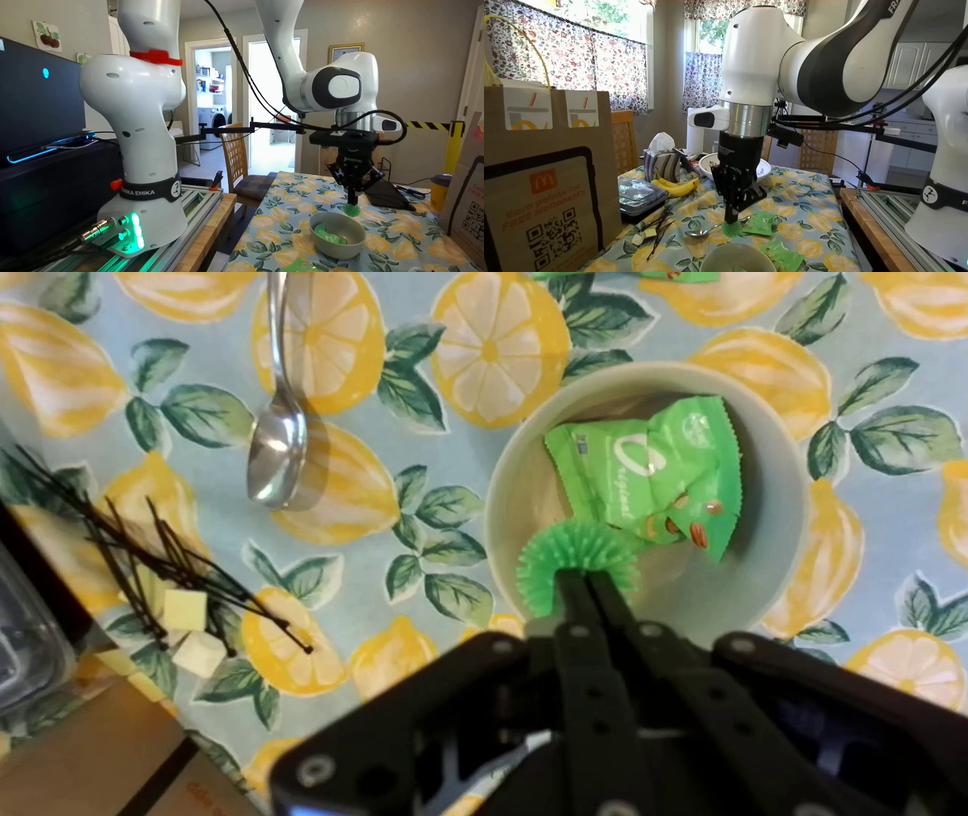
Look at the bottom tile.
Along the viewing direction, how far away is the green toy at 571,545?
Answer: Roughly 17.2 cm.
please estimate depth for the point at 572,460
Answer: Roughly 28.8 cm.
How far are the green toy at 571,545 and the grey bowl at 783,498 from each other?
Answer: Roughly 13.7 cm.
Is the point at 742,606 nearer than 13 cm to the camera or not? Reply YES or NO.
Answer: NO.
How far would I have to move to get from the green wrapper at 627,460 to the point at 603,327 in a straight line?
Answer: Roughly 7.5 cm.
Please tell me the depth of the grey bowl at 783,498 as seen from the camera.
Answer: Roughly 25.3 cm.
